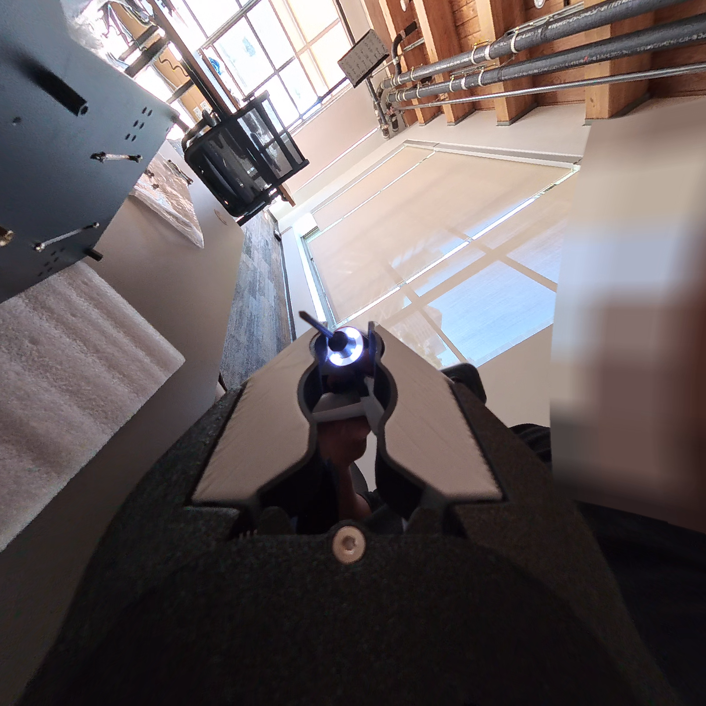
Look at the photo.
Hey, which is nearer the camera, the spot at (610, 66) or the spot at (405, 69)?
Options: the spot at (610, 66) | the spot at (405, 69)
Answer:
the spot at (610, 66)
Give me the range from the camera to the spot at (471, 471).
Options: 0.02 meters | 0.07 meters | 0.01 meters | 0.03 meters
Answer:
0.07 meters
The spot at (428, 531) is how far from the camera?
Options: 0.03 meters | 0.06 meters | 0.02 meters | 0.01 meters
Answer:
0.06 meters
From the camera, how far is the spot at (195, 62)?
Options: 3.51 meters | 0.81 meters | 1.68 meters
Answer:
1.68 meters
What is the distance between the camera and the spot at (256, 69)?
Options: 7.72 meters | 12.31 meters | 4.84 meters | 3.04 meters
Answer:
4.84 meters
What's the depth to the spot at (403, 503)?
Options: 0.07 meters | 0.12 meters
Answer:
0.07 meters
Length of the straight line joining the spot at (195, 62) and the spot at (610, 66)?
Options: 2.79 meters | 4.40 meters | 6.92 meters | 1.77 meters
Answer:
2.79 meters
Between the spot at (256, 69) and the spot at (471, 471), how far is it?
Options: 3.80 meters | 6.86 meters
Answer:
6.86 meters
